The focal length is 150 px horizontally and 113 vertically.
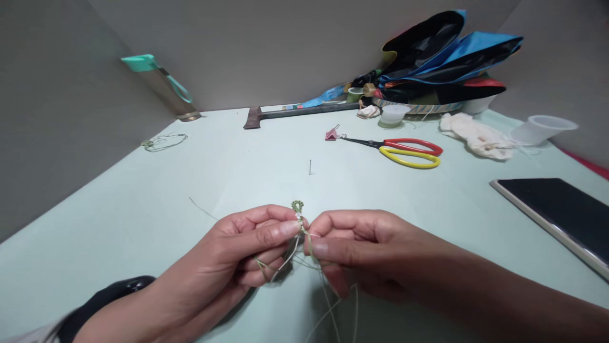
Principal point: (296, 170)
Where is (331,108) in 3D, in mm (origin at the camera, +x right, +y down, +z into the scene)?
(91, -216, 390)

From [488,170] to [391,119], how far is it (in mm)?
182

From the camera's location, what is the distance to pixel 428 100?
31.0 centimetres

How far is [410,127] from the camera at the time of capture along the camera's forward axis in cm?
31.3

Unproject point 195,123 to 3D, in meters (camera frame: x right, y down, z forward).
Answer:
(-0.288, -0.179, 0.424)

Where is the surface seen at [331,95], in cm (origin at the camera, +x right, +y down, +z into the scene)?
(9.2, -27.2, 40.5)

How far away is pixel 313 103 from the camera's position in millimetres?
424

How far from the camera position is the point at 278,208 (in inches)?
5.51

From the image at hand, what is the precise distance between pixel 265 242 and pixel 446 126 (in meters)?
0.398

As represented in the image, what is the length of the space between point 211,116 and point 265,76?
0.384 m

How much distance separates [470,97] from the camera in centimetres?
28.8

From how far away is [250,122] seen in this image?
0.374 m

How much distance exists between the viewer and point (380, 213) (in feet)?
0.397

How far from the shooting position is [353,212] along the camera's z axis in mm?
127

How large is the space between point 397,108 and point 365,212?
30.1 cm

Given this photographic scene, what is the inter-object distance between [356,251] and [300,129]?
12.39 inches

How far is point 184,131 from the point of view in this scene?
0.388m

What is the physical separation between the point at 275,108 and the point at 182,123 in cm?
27.3
